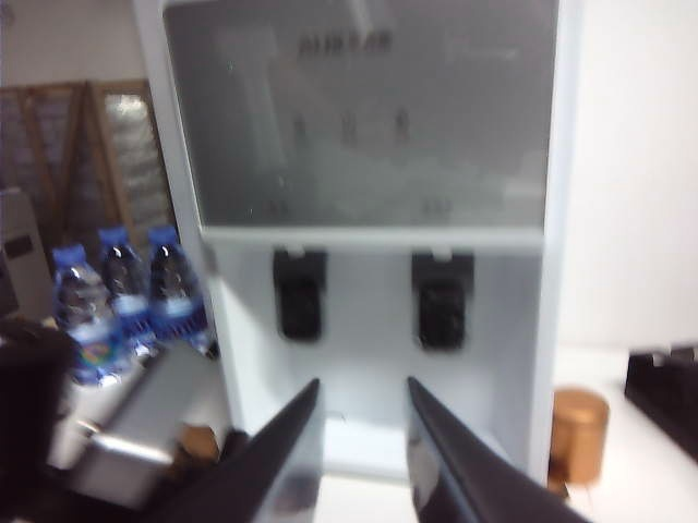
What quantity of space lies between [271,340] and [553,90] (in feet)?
0.920

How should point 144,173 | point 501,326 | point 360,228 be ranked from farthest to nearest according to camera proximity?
point 144,173, point 501,326, point 360,228

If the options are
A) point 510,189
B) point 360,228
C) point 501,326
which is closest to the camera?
point 510,189

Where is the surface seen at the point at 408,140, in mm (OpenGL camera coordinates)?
(30, 68, -281)

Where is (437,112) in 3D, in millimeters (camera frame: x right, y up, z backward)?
(45, 81, -272)

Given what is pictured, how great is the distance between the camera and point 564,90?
0.255m

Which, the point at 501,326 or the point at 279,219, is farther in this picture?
the point at 501,326

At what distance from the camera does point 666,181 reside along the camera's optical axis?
0.491 meters

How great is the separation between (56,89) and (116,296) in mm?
1328

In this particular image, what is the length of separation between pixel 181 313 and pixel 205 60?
37.9 cm

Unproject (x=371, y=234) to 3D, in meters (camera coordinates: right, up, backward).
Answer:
(0.010, 0.016, -0.308)

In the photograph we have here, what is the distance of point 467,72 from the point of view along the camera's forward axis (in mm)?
261

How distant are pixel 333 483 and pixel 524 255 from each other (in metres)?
0.244

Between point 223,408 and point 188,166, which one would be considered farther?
point 223,408

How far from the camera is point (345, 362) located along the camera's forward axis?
1.381 ft

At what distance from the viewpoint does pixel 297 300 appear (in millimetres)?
357

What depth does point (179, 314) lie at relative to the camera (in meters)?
0.602

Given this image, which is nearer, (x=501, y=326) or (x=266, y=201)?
(x=266, y=201)

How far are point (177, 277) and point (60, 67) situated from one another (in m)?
1.504

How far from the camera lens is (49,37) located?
1.663 metres

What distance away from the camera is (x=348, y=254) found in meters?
0.373

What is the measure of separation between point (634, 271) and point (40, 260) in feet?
5.742

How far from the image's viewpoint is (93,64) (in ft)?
5.518
